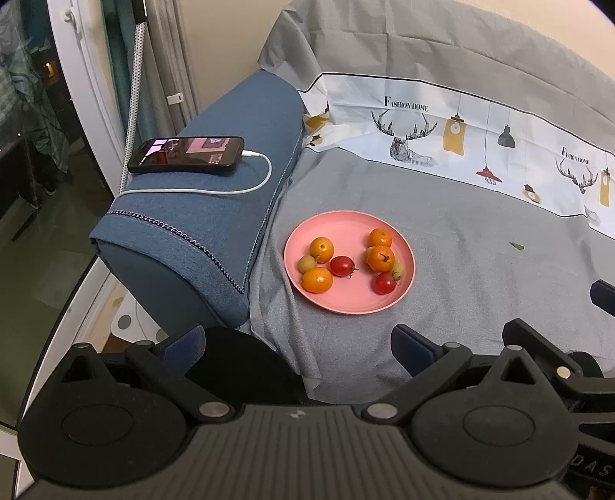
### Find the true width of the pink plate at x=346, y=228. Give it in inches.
7.9

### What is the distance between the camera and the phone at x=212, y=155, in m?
0.352

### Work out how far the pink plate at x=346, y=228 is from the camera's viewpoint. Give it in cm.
48.3

